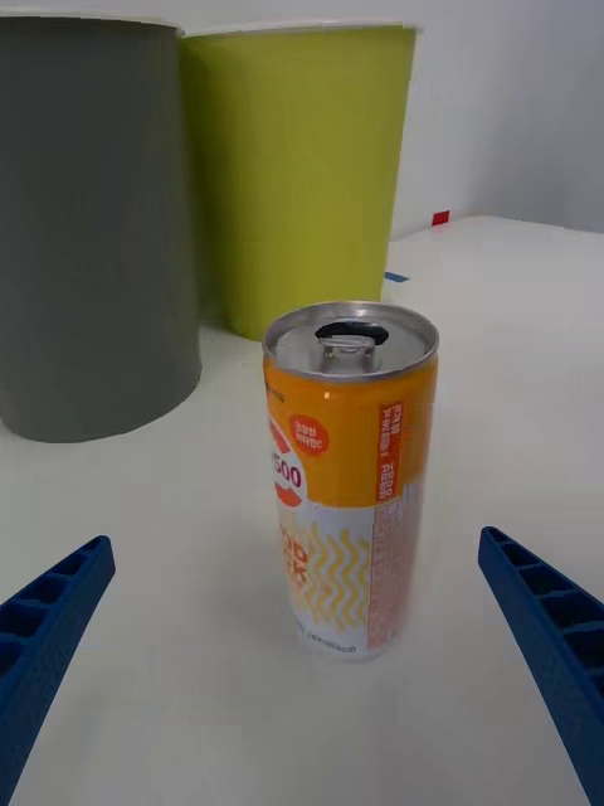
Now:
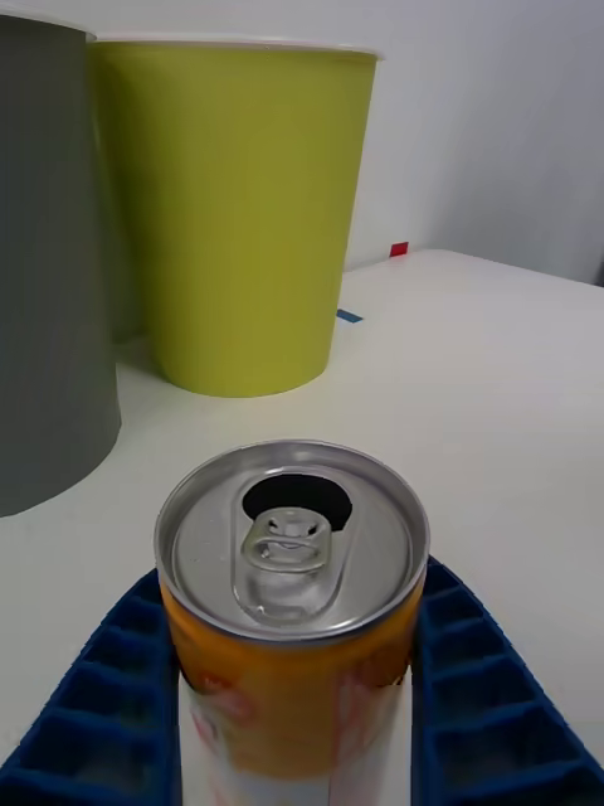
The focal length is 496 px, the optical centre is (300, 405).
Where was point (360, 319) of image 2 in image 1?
[406, 279]
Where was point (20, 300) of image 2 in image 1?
[136, 249]
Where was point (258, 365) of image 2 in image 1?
hidden
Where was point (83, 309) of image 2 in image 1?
[178, 259]
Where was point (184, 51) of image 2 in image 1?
[256, 38]
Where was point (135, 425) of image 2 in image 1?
[214, 367]
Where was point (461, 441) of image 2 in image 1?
[501, 372]
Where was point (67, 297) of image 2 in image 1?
[168, 248]
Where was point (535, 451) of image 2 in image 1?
[570, 379]
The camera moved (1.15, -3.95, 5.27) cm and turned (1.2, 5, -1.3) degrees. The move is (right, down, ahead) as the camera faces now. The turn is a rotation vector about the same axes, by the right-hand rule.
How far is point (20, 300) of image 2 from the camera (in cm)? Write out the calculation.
Match in image 1: (136, 249)
Lens distortion: small
Corrected for the turn = (136, 249) rotated by (-1.2, -5, 1.3) degrees = (91, 251)
Disparity in x = 91 − 20 = 71 px
Pixels from centre = 91 − 300 = -209 px
Depth = (focal length × move right − pixels from centre × move ahead) ÷ disparity = (496 × 1.15 − (-209) × 5.27) ÷ 71 = (570.4 − (-1101.43)) ÷ 71 = 1671.83 ÷ 71 = 23.5 cm
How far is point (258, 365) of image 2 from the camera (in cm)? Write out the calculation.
Match in image 1: hidden, so can't triangulate
Depth by eye ≈ 37.6 cm
